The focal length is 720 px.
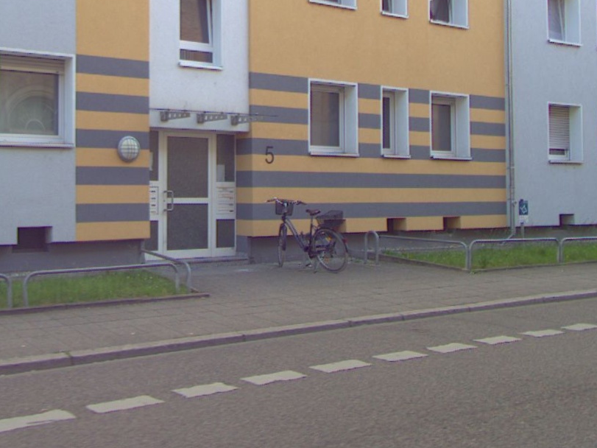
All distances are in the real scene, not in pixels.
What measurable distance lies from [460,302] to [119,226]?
197 inches

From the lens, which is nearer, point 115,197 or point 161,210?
point 115,197

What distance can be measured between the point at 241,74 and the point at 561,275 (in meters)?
5.91

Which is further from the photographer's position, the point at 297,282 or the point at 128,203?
the point at 128,203

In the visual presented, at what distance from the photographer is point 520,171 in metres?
18.1

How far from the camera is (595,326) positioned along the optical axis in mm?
8434

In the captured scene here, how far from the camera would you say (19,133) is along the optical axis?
10343mm

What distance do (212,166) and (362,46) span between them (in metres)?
3.98

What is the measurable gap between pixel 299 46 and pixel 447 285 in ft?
17.0

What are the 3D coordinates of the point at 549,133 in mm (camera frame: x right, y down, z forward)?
(5979, -2181, 19257)

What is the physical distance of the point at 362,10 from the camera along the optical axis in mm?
14614

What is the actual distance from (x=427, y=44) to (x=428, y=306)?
8099 mm

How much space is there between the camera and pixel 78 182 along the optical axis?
10652 millimetres

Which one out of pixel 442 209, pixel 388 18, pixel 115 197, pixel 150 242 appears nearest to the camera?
pixel 115 197

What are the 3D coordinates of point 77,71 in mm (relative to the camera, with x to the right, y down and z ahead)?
(-3336, -2217, 10562)

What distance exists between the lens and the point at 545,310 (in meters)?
9.28

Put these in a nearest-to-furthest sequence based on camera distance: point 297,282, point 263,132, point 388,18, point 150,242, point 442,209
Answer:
1. point 297,282
2. point 150,242
3. point 263,132
4. point 388,18
5. point 442,209

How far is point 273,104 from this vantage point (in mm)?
13179

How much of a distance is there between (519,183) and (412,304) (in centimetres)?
971

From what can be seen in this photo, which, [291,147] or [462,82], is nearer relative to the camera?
[291,147]

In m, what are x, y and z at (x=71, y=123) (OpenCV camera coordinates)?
(-3.43, -1.45, 10.56)

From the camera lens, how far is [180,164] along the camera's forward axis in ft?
40.9

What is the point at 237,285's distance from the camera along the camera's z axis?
1002 centimetres
